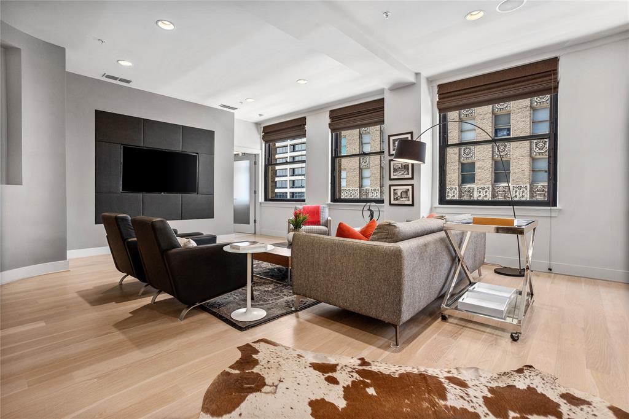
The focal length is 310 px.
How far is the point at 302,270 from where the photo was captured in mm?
2506

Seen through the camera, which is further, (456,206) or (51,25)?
(456,206)

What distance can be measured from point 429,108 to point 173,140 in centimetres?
453

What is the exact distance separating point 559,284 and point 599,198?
1.16 meters

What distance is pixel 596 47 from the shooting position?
3.63 m

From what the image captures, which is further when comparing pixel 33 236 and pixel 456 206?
pixel 456 206

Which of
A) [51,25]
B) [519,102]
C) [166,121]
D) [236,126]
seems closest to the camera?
[51,25]

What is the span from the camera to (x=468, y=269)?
299 centimetres

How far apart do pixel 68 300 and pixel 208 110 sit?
4.52 m

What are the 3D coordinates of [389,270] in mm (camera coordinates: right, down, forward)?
(476, 390, 1991)

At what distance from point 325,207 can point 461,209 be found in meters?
2.20

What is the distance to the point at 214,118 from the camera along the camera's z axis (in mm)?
6477

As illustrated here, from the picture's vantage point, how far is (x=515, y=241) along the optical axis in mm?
4277

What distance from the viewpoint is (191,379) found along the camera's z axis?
5.37ft

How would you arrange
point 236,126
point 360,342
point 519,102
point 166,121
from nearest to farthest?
1. point 360,342
2. point 519,102
3. point 166,121
4. point 236,126

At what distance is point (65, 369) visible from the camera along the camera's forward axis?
173 cm

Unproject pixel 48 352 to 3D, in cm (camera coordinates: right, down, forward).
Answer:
(-164, 88, 192)

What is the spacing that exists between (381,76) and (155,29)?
2.88 metres

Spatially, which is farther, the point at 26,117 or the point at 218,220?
the point at 218,220

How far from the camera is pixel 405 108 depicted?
481 centimetres

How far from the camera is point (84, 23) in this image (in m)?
3.34

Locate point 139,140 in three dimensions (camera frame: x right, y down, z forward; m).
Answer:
(-3.00, -1.17, 5.34)

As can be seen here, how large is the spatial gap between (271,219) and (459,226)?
554cm
